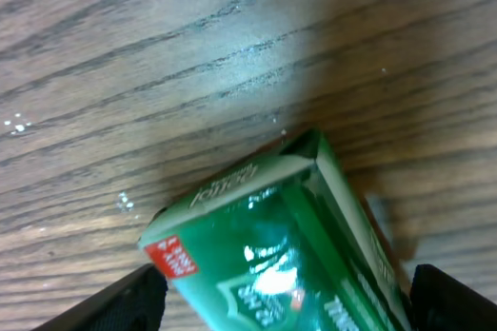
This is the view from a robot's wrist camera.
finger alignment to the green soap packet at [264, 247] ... left: 0.4 cm / up: 2.5 cm
